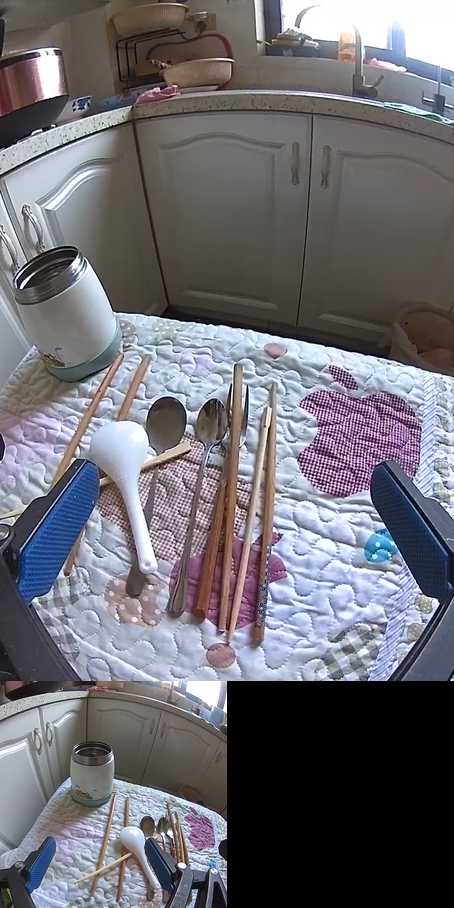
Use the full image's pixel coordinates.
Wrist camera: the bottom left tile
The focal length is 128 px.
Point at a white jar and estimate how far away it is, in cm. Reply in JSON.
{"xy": [92, 775], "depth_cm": 24.0}
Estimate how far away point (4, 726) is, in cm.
21.7
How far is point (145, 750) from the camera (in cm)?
75.8
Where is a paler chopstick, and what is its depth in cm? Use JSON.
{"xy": [110, 865], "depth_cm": 21.2}
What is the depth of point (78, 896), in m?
0.18
